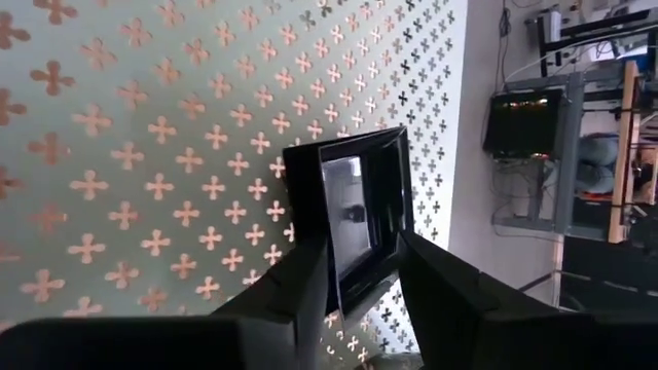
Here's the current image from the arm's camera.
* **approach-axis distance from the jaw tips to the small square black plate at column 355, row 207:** 1.5 inches
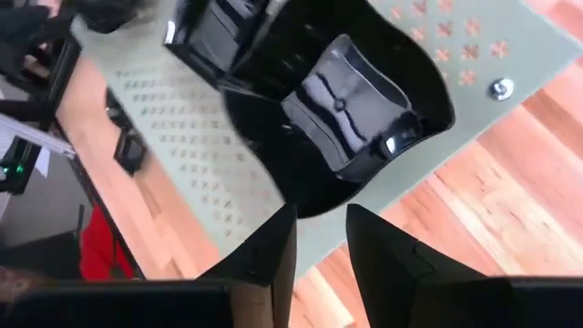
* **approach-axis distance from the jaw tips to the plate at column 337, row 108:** 2.5 inches
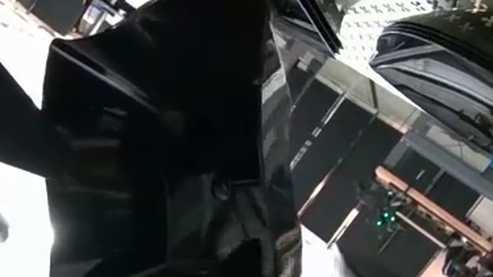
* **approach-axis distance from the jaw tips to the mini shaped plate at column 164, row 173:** 1.0 inches
